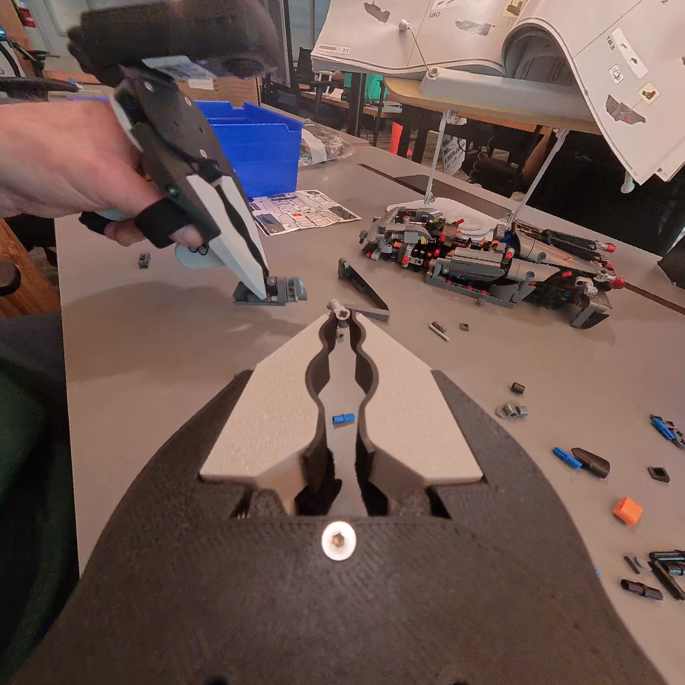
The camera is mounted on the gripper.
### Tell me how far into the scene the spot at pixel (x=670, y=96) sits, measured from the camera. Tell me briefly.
Maybe 29.0 centimetres.

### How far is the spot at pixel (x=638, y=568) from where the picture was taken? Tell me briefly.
Somewhere near 15.4 centimetres.

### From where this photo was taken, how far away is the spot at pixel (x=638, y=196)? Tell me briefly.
Close to 76.1 centimetres.

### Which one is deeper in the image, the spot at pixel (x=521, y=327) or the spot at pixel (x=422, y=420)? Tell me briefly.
The spot at pixel (x=521, y=327) is further.

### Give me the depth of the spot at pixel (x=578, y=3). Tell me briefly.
Somewhere near 27.1 centimetres.

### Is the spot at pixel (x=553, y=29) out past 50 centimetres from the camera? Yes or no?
no

